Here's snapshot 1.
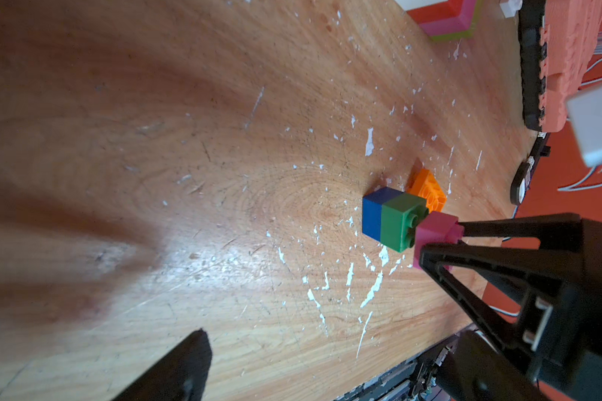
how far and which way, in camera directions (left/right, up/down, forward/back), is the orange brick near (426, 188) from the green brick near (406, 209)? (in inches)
right 1.5, then up 0.7, then forward 2.6
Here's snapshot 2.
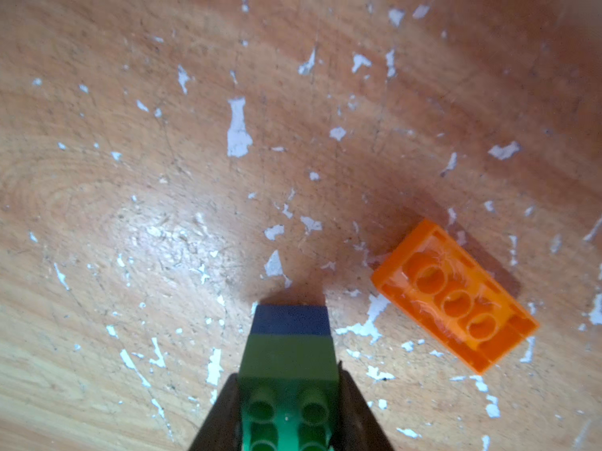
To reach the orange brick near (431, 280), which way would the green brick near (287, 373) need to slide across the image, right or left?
right
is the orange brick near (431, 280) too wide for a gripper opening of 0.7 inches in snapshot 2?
yes
